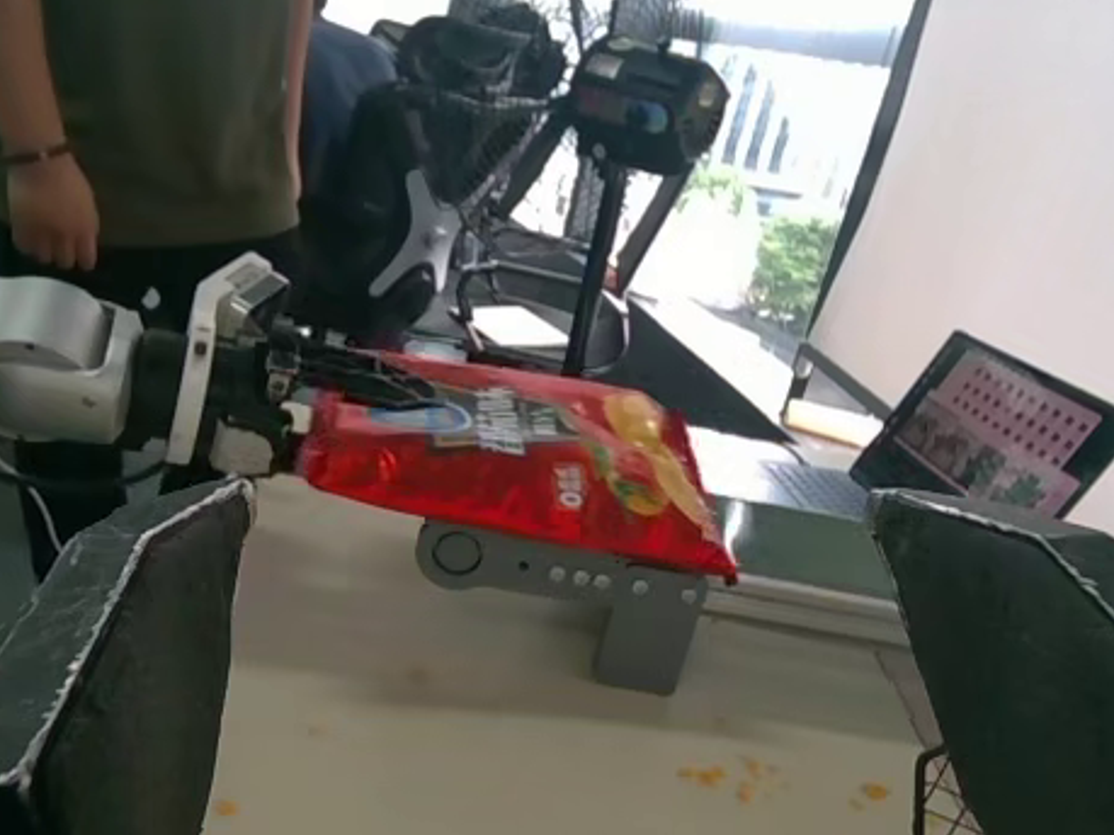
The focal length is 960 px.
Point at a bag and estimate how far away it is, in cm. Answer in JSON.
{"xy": [547, 457], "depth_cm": 45.2}
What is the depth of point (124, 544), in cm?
7.7
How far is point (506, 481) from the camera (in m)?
0.435
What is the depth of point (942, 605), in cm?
9.0
